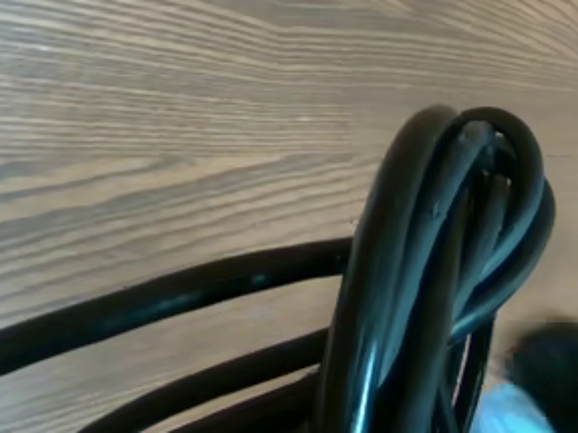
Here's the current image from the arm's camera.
camera to pixel column 319, row 103 distance pls
(in mm) Digits only.
Answer: 385
Is pixel column 313, row 25 nearer than 200 millimeters to the camera or not? Return a boolean.
Answer: false
delta depth pixel column 297, row 156 vs pixel column 17, row 262 (mm)? Digits only.
Answer: 97
closer to camera: pixel column 79, row 397 or pixel column 45, row 43?
Answer: pixel column 45, row 43
Depth reading at pixel column 224, row 256 (mm)? Digits only.
Answer: 364
Not the pixel distance, the real one: how far is pixel column 313, row 25 from pixel column 17, row 262 (mm)? Digits only.
Answer: 195
